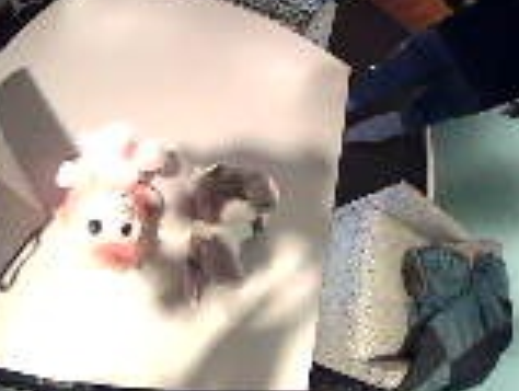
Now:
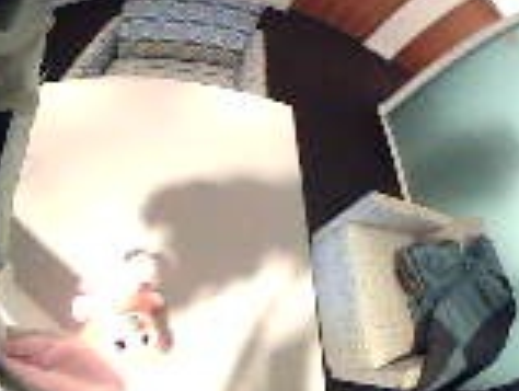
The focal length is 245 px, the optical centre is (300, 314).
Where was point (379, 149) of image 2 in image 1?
[417, 154]
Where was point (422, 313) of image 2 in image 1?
[418, 318]
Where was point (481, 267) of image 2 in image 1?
[487, 289]
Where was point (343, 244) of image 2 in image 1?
[361, 226]
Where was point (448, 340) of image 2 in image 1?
[438, 351]
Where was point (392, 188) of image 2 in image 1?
[417, 195]
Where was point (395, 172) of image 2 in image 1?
[425, 180]
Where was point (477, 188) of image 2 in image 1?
[501, 218]
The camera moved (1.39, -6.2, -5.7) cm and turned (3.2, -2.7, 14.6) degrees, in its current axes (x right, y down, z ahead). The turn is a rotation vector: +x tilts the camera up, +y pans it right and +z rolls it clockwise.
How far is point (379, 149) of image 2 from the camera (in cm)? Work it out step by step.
In image 1: (417, 154)
Lens distortion: too large to triangulate
Depth by eye ≈ 215.3 cm
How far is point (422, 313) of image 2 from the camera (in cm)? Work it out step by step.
In image 1: (418, 318)
Lens distortion: too large to triangulate
Depth by eye ≈ 115.4 cm
